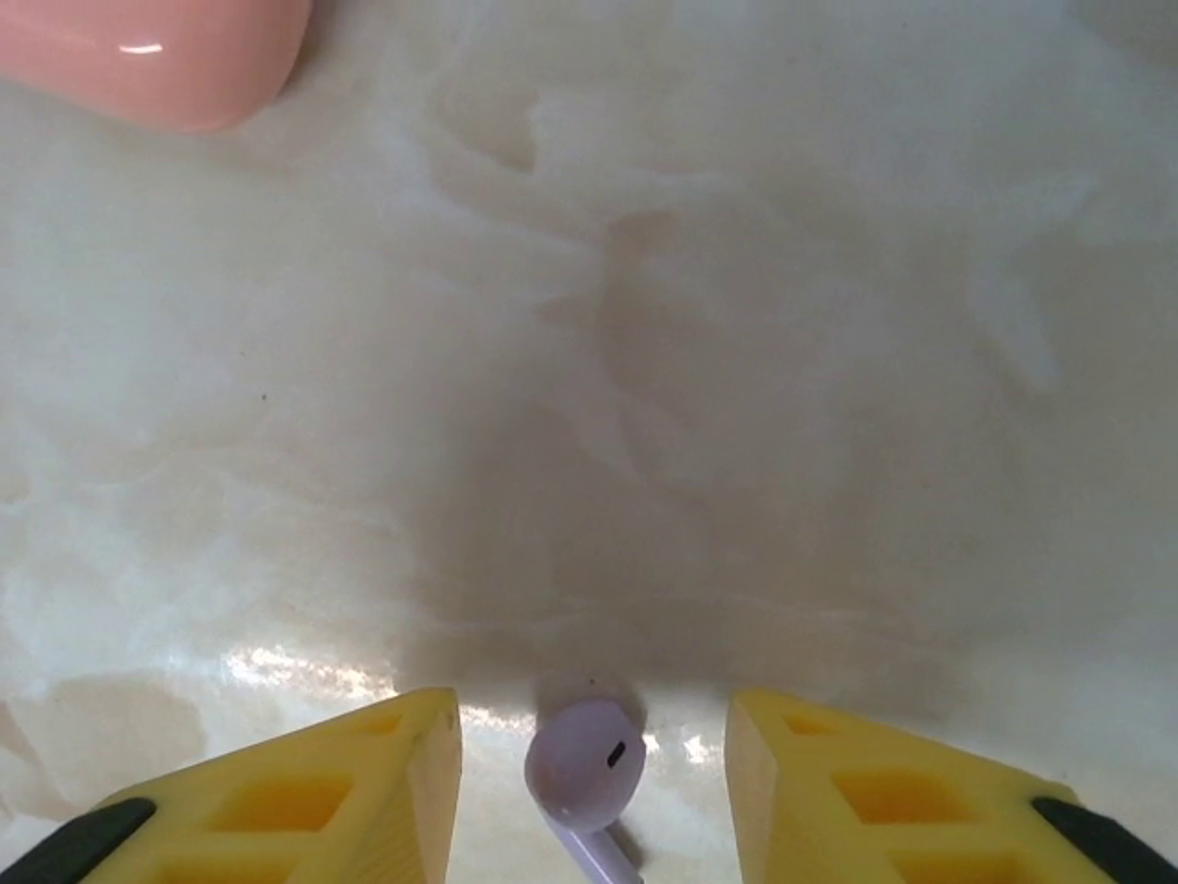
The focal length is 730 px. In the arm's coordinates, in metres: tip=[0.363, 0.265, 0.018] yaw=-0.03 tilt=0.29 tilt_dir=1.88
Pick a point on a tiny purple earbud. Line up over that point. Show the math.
Tiny purple earbud: pixel (589, 759)
Going straight down, the gripper lands at: (594, 719)
Offset right in the picture ≈ -0.001 m
Offset up in the picture ≈ -0.004 m
Picture right, in the arm's axes = (cos(yaw), sin(yaw)) = (cos(-0.03), sin(-0.03)) = (1.000, -0.030)
Picture up, in the arm's axes = (-sin(yaw), cos(yaw)) = (0.030, 1.000)
Move = offset right × picture right + offset up × picture up = -0.001 × (1.000, -0.030) + (-0.004) × (0.030, 1.000) = (-0.001, -0.004) m
Goal = tip + move = (0.363, 0.265) + (-0.001, -0.004) = (0.362, 0.261) m
Length of the move = √((-0.001)² + (-0.004)²) = 0.004 m
Lined up already (within 0.02 m)? 0.004 < 0.02, so yes
